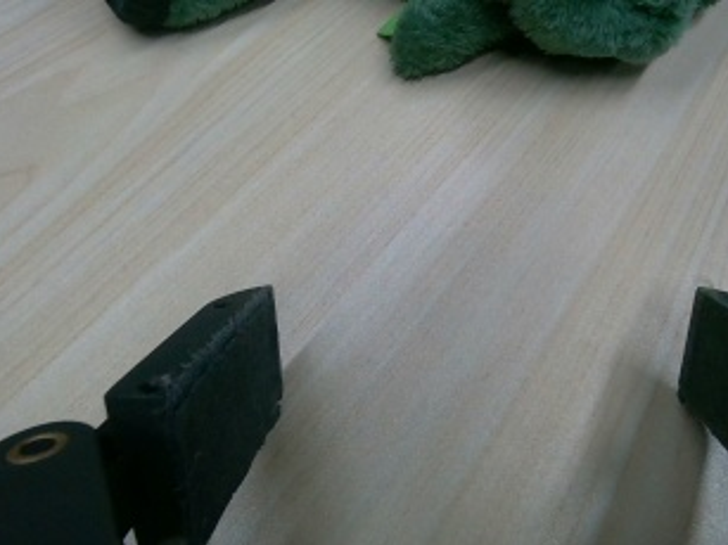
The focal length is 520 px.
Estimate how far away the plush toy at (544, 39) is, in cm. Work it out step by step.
Actual span ≈ 7.5 cm
Edge pixels: (392, 39), (677, 39)
Span in pixels = 677 - 392 = 285 px
Distance from the camera = focal length · actual span / span in pixels = 520 · 7.5 / 285 = 13.7 cm
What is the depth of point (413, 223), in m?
0.123
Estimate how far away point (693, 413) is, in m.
0.101
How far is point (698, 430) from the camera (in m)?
0.100
